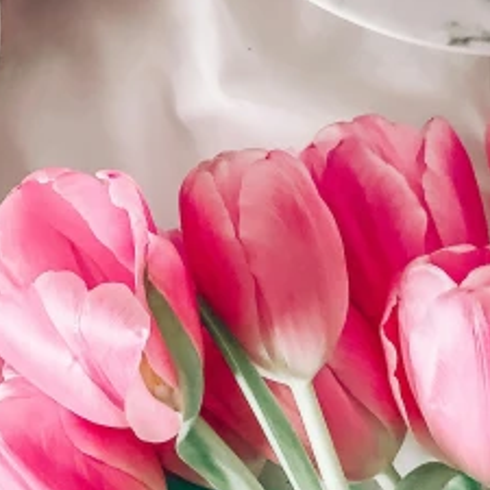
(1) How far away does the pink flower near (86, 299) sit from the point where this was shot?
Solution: Depth: 0.403 meters.
